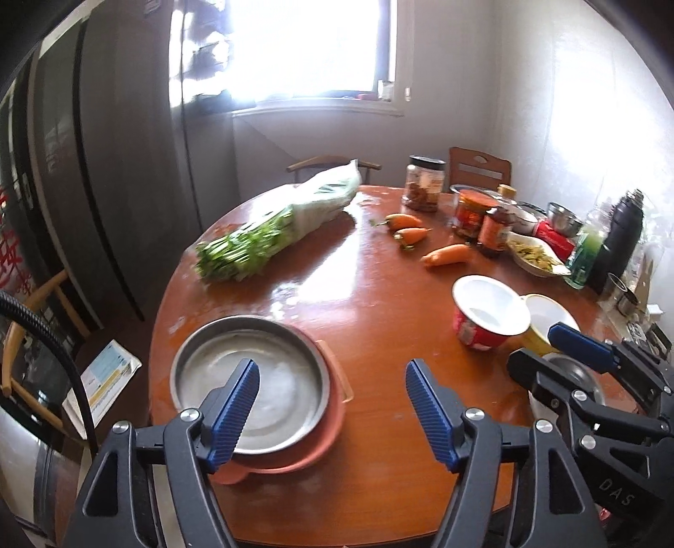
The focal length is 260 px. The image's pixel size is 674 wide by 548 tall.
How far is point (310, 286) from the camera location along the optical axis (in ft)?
1.221

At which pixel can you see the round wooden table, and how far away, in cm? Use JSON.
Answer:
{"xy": [379, 295], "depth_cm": 36.4}

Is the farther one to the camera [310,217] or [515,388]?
[310,217]

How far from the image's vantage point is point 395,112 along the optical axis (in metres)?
1.135

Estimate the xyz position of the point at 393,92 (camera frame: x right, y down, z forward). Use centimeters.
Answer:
(31.9, -108.7, 105.5)

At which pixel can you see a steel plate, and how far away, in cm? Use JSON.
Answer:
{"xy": [288, 390], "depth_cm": 22.6}

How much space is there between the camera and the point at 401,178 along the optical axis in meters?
1.394

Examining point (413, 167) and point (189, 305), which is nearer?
point (189, 305)

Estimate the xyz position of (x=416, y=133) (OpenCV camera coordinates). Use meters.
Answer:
(0.469, -0.922, 1.219)

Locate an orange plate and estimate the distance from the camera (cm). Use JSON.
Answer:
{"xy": [324, 442], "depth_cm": 17.5}

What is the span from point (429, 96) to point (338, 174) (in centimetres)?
109.7

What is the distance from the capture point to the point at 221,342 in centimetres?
24.0

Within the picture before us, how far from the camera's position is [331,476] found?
0.594 ft

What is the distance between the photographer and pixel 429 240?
0.504 m

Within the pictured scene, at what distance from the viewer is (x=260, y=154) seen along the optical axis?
1228 mm

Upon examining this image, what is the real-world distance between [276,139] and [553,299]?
1395mm

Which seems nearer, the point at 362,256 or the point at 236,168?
the point at 362,256

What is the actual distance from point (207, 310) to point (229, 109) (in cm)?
84.8

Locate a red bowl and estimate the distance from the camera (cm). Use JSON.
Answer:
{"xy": [488, 314], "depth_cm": 32.8}

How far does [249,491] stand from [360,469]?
0.098 meters

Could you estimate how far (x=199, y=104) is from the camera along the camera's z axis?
0.666 metres
